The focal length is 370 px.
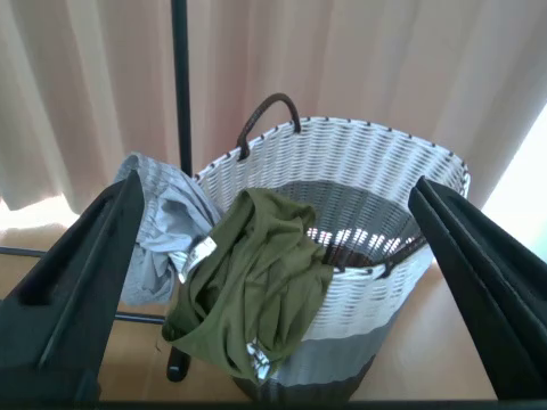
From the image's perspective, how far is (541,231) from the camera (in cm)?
83.8

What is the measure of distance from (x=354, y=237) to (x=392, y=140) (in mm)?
223

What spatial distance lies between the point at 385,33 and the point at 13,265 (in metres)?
1.045

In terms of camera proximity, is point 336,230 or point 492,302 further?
point 336,230

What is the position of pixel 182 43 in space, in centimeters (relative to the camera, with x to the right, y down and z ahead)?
(-15.4, -27.4, 61.9)

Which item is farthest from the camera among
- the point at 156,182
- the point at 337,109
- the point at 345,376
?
the point at 337,109

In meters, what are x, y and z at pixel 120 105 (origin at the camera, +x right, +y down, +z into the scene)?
(-0.367, -0.239, 0.864)

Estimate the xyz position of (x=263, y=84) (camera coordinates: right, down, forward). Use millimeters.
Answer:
(-24, -284, 875)

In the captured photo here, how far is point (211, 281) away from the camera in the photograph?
399mm

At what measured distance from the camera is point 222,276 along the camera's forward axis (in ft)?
1.295

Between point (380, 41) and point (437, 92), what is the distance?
0.175m

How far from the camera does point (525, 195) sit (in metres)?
0.880

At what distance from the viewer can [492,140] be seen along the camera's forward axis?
88.8 centimetres

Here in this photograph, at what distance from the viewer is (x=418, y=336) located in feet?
2.912

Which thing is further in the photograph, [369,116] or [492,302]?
[369,116]

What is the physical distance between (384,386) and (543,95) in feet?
2.267

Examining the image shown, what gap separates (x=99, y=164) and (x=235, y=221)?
28.01 inches

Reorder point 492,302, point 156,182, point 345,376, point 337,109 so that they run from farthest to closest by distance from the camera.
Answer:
point 337,109, point 345,376, point 156,182, point 492,302

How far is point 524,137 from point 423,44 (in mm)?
303

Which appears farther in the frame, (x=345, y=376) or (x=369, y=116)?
(x=369, y=116)

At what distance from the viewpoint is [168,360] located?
0.771 metres

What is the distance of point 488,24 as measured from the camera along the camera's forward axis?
0.759m

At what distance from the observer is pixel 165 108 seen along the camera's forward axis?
0.874 m
